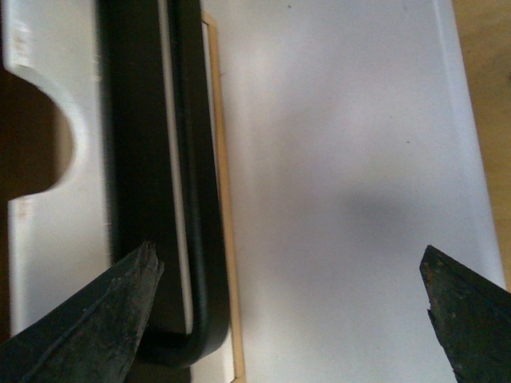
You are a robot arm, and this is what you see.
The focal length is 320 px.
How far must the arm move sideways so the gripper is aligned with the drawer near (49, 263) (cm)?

7.6 centimeters to the left

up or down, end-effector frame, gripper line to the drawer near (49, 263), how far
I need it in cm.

0.3 centimeters down

